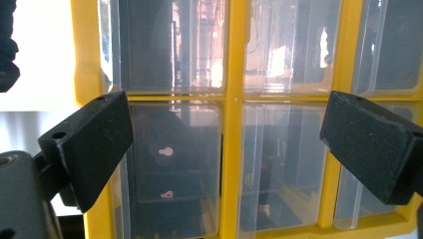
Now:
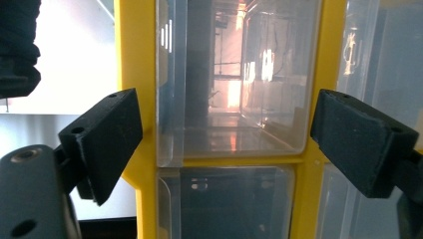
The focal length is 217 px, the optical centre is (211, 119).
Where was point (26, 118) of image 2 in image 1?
[6, 115]
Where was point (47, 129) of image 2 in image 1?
[28, 126]
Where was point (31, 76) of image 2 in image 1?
[10, 72]
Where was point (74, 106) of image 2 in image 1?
[57, 103]
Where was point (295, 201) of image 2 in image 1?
[223, 133]
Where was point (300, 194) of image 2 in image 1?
[225, 126]
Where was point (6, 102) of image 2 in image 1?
out of view
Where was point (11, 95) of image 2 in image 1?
out of view
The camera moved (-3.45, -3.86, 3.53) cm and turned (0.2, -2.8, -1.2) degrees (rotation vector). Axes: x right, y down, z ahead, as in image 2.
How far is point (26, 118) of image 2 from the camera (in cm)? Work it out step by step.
Same point in image 1: (6, 115)
Lens distortion: small
With the camera's turn undone = (6, 115) rotated by (-0.2, 2.8, 1.2) degrees = (25, 112)
Disparity in y = 112 - 118 = -6 px, too small to triangulate
Estimated depth ≈ 138.5 cm
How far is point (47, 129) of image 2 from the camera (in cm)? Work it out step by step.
Same point in image 1: (28, 126)
Lens distortion: small
With the camera's turn undone = (28, 126) rotated by (-0.2, 2.8, 1.2) degrees = (45, 123)
Disparity in y = 123 - 129 = -6 px, too small to triangulate
Estimated depth ≈ 141.5 cm
